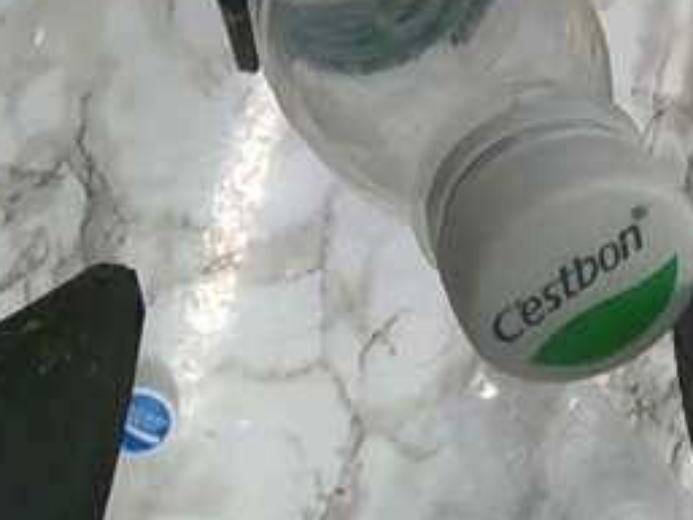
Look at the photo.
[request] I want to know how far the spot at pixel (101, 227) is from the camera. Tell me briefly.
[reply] The spot at pixel (101, 227) sits 39.3 cm from the camera.
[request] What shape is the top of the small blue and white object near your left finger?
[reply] Its top is round.
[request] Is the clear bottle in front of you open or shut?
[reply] The bottle is shut, with its cap on.
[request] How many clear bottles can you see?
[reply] One bottle
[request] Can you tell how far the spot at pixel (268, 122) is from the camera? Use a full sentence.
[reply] The z-distance from the camera to the spot at pixel (268, 122) is 38.8 cm.
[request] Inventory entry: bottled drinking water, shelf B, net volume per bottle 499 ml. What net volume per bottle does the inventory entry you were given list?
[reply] 499 ml
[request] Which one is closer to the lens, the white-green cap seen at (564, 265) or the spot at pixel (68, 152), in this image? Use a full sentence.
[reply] When the white-green cap seen at (564, 265) and the spot at pixel (68, 152) are compared by distance to the camera, the closer is the white-green cap seen at (564, 265).
